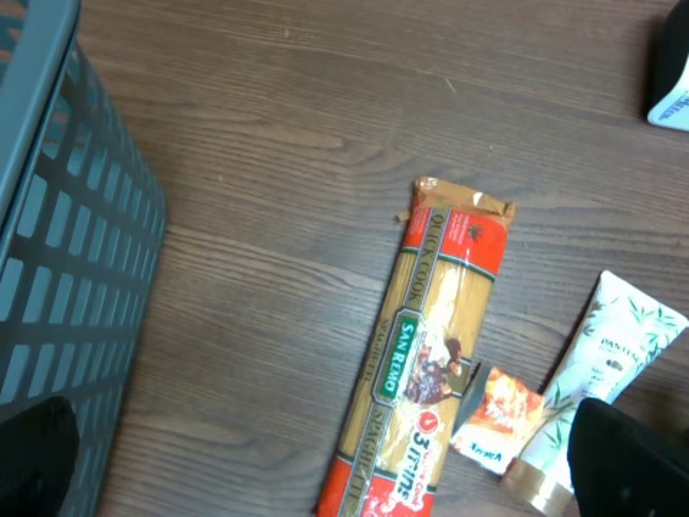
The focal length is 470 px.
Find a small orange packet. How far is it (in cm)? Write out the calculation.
Pixel: (497, 421)
Endpoints: (474, 460), (517, 379)
Size in pixels = √((517 - 474)² + (460 - 379)²) = 92 px
True size ≈ 7.4 cm
Depth = focal length × true size / size in pixels = 470 × 7.4 / 92 = 37.8 cm
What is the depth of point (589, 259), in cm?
42.6
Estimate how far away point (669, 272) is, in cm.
42.4
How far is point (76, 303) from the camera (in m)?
0.26
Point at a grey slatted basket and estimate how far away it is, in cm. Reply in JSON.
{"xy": [9, 198], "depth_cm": 15.9}
